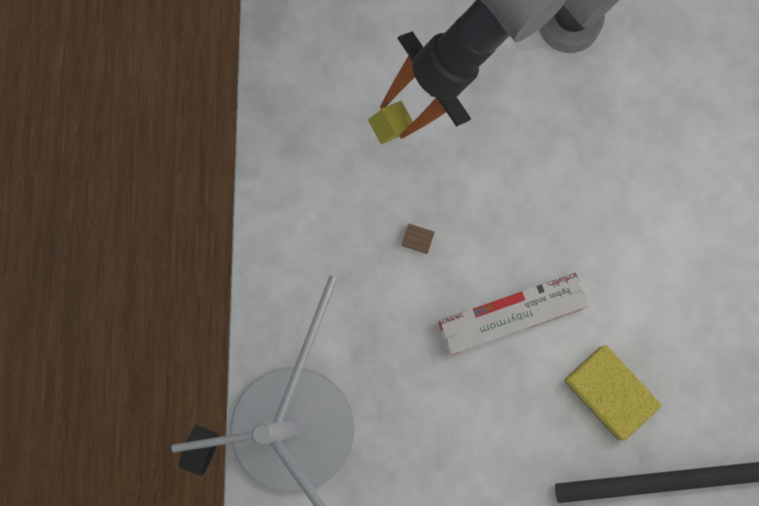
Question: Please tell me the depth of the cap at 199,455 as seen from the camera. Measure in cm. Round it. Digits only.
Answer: 113

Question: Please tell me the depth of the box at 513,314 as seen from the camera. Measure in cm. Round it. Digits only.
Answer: 131

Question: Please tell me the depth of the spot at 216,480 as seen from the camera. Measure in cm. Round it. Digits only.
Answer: 219

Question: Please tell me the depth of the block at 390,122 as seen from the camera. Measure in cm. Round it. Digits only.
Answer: 118

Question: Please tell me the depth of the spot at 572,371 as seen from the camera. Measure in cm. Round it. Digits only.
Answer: 132

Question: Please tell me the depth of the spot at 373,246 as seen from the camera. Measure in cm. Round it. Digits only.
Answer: 136

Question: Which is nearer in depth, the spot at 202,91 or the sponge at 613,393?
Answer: sponge at 613,393

